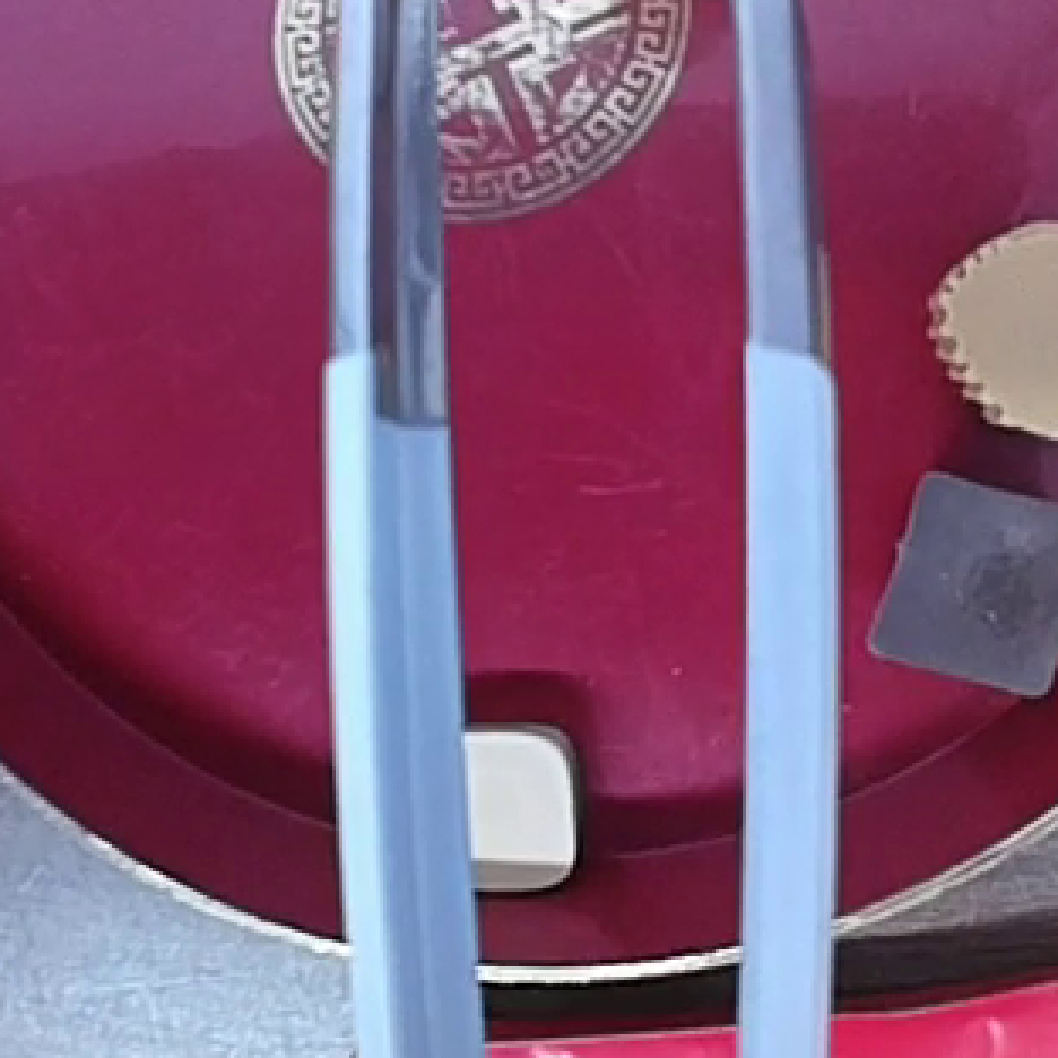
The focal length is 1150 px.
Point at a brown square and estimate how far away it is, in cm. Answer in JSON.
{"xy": [985, 581], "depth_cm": 15.3}
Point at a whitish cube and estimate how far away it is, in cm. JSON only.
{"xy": [520, 805], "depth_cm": 17.6}
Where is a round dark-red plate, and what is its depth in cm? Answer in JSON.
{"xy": [86, 344], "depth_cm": 19.5}
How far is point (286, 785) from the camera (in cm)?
19.3
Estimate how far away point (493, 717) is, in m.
0.185
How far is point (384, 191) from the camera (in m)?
0.070
